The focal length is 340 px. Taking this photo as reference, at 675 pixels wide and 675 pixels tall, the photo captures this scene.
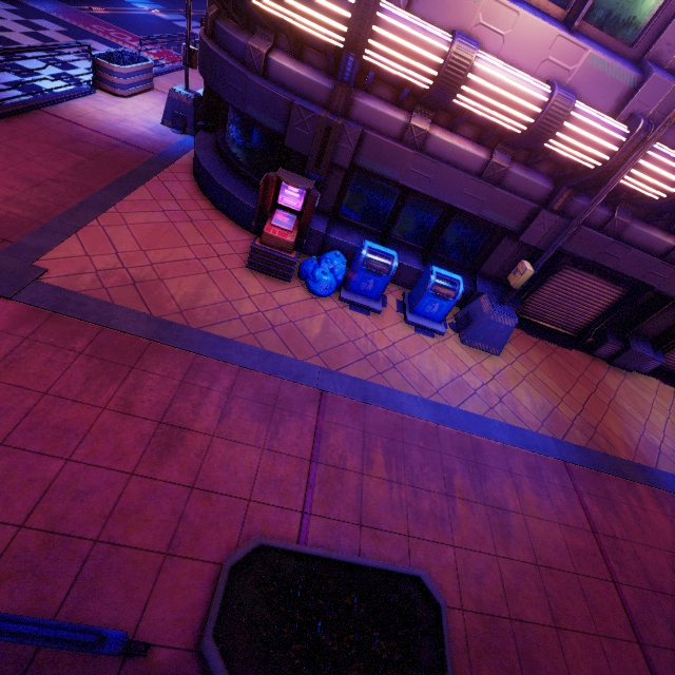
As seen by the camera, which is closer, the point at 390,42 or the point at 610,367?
the point at 390,42

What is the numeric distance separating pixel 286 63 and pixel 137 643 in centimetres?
831

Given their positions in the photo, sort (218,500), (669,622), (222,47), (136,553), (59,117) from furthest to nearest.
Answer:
(59,117)
(222,47)
(669,622)
(218,500)
(136,553)

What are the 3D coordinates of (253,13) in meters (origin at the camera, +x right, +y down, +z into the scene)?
(-1.42, -5.48, 5.70)

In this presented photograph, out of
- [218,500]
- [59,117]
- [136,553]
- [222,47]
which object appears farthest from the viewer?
[59,117]

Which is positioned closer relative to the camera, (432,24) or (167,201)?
(432,24)

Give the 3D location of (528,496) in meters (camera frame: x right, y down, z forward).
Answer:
(3.25, 2.70, 5.74)

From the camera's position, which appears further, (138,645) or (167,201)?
(167,201)

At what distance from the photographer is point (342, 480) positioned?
480 cm

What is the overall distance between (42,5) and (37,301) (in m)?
19.4

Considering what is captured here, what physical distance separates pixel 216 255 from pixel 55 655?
619cm

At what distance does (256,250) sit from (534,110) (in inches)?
216

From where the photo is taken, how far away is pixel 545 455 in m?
6.51

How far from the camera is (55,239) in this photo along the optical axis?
19.5ft

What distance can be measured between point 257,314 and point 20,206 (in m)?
4.77

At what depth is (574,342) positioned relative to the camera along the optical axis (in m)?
10.1

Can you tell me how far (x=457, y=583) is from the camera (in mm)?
4391

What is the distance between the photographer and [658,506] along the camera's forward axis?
21.8 feet

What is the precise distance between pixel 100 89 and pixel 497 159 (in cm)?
1224

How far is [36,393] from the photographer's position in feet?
13.8

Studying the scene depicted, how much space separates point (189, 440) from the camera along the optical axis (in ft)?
14.6

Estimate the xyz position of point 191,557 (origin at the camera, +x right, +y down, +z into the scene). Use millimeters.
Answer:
(-1576, 2372, 3641)

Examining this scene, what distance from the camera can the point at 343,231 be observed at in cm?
830
